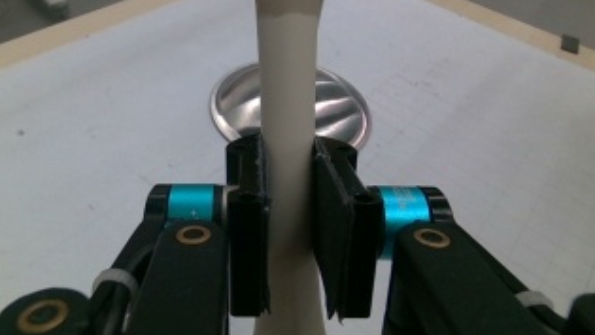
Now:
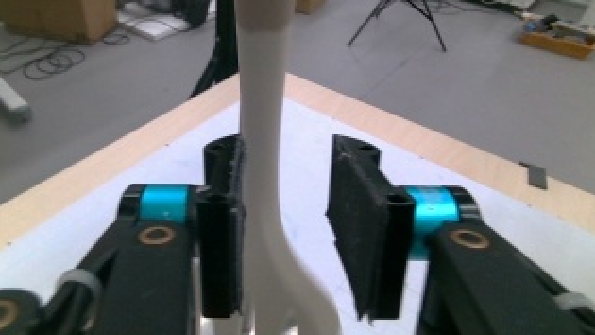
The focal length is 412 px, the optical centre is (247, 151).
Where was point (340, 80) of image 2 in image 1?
hidden
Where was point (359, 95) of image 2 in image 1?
hidden
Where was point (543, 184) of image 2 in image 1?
[574, 49]
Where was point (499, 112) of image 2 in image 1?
hidden
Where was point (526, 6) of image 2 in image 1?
out of view
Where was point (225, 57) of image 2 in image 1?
out of view
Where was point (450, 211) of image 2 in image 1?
on the gripper
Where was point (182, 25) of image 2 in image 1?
out of view
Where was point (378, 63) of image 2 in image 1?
out of view
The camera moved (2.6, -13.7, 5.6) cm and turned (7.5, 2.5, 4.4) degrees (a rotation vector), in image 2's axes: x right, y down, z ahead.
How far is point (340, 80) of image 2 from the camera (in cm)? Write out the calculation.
Match in image 1: hidden, so can't triangulate
Depth by eye ~ 205.6 cm
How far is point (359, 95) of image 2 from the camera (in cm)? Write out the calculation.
Match in image 1: hidden, so can't triangulate
Depth by eye ~ 194.2 cm
